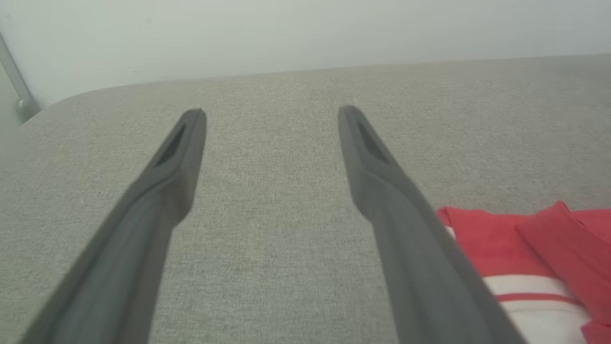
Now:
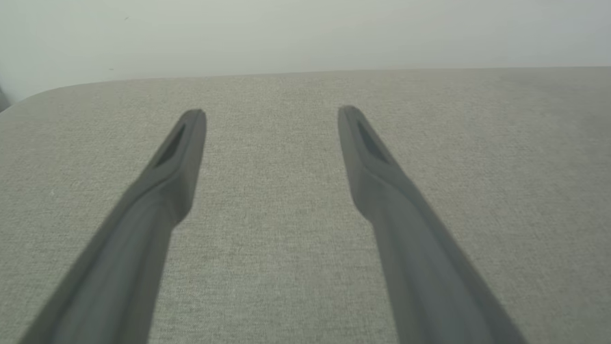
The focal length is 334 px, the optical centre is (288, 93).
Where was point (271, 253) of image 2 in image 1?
[307, 265]
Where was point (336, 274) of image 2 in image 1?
[379, 288]
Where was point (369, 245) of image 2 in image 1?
hidden
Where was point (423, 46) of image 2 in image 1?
[453, 37]
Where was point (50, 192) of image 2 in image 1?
[80, 200]
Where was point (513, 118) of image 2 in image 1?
[561, 112]
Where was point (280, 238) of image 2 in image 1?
[316, 249]
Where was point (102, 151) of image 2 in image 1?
[129, 157]
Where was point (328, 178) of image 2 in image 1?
hidden
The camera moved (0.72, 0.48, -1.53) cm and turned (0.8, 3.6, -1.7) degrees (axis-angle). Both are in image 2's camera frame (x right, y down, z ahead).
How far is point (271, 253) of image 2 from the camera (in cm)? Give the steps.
Match in image 1: (307, 265)
Lens distortion: small
With the camera's turn undone = (307, 265) rotated by (-0.8, -3.6, 1.7) degrees = (281, 271)
Disparity in y = 271 − 253 = 18 px
Pixels from centre = 271 − 93 = 178 px
Depth = (focal length × move down − pixels from centre × move ahead) ÷ disparity = (334 × 0.48 − 178 × (-1.53)) ÷ 18 = (160.32 − (-272.34)) ÷ 18 = 432.66 ÷ 18 = 24.0 cm
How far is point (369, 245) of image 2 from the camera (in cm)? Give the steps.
Match in image 1: hidden, so can't triangulate
Estimated depth ≈ 23.8 cm
